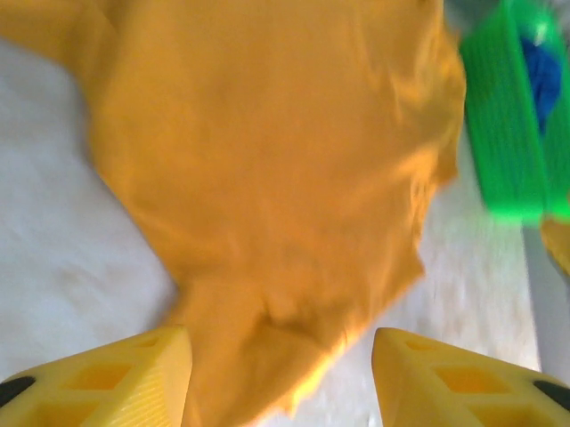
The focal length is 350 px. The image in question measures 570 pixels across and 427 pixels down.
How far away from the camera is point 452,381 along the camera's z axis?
73 millimetres

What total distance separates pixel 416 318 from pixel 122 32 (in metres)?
0.414

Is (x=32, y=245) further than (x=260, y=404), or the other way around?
(x=260, y=404)

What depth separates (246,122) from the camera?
0.296 meters

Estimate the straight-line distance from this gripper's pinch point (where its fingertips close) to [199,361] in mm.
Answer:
172

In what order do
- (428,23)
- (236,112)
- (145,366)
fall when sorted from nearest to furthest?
1. (145,366)
2. (236,112)
3. (428,23)

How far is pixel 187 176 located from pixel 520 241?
2.137 feet

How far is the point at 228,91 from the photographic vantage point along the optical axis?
0.949ft

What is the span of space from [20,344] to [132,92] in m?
0.172

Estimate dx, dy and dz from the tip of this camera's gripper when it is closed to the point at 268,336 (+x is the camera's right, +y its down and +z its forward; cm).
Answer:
(-0.9, 6.1, 18.3)

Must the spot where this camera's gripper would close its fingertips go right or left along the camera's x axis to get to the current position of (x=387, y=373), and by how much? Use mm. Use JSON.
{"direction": "right", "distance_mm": 25}

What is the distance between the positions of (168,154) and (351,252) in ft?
0.660

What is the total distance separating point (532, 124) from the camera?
0.475m

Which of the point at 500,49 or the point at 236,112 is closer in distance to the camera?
the point at 236,112

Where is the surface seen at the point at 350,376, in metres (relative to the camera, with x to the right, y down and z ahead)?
(0.070, 0.158, 0.344)

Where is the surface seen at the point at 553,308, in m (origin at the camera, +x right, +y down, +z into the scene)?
(0.526, 0.176, 0.664)

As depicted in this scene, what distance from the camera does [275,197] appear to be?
30.6 centimetres

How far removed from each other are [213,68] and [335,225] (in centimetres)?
18.0

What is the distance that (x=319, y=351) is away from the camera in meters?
0.283

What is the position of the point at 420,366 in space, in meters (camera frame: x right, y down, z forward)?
(0.029, 0.030, 0.070)

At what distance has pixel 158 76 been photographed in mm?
257

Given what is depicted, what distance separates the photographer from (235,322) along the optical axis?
26.5cm

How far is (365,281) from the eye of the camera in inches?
14.27

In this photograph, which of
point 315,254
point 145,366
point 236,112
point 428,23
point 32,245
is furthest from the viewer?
point 428,23

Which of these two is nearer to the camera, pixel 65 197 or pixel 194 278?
pixel 65 197

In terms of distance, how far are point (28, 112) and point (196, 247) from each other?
13.4cm

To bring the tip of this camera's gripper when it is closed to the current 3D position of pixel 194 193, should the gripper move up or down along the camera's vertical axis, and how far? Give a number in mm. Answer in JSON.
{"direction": "up", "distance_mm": 51}
